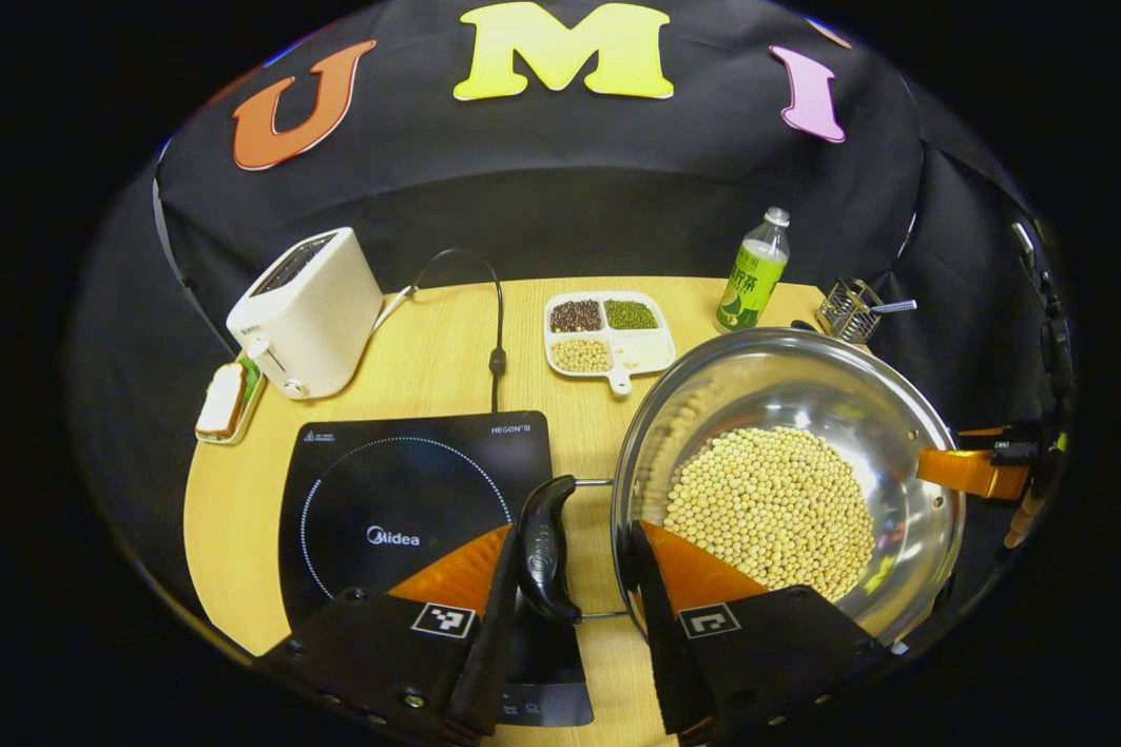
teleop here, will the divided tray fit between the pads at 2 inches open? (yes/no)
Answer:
No
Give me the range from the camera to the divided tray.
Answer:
14.6 inches
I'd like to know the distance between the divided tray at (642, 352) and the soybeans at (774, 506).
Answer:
9.2 inches
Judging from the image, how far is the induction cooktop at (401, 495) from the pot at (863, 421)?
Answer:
14.8 inches
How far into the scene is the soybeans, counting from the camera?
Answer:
7.6 inches
